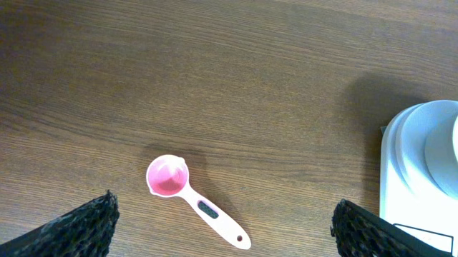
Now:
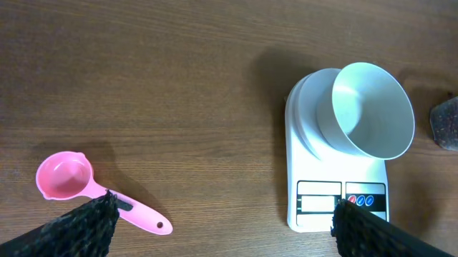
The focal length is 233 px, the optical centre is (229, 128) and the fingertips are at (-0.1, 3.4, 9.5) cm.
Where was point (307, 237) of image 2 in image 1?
out of view
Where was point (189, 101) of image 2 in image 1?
[279, 121]
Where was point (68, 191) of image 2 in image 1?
[167, 190]
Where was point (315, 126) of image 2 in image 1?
[422, 162]
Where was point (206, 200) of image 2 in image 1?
[286, 223]
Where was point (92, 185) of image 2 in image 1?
[187, 188]
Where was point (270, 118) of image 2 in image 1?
[362, 148]
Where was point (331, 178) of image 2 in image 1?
[437, 227]
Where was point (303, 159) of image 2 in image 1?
[398, 196]
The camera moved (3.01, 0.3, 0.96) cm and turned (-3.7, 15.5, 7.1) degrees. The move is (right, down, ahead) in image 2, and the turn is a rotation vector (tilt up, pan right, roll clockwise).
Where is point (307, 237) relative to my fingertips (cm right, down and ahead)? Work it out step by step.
Match in image 1: out of view, so can't triangulate
Estimated depth ≈ 29.7 cm
Right of the camera = (x - centre x) * depth / focal length = (307 - 229) * 29.7 / 233 = 9.9 cm
Down from the camera = (y - centre y) * depth / focal length = (237 - 128) * 29.7 / 233 = 13.9 cm
Offset = (right, down, depth) - fingertips = (9.9, 13.9, 29.7) - (-0.1, 3.4, 9.5) = (10.0, 10.5, 20.2) cm
Between the fingers? no
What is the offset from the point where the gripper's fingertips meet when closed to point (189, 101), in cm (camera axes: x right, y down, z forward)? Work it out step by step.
Match in image 1: (279, 121)
Lens distortion: small
With the camera's turn undone = (279, 121) rotated by (3.7, -15.5, -7.1) degrees = (213, 104)
Parallax in x = 213 - 189 = 24 px
Pixels from centre = 213 - 229 = -16 px
Depth = (focal length * move right - pixels from centre * move ahead) / parallax = (233 * 3.01 - (-16) * 0.96) / 24 = (701.33 - (-15.36)) / 24 = 716.69 / 24 = 29.9 cm
Right of the camera = (x - centre x) * depth / focal length = (189 - 229) * 29.9 / 233 = -5.1 cm
Down from the camera = (y - centre y) * depth / focal length = (101 - 128) * 29.9 / 233 = -3.5 cm
Offset = (right, down, depth) - fingertips = (-5.1, -3.5, 29.9) - (-0.1, 3.4, 9.5) = (-5.0, -6.9, 20.4) cm
Between the fingers? no
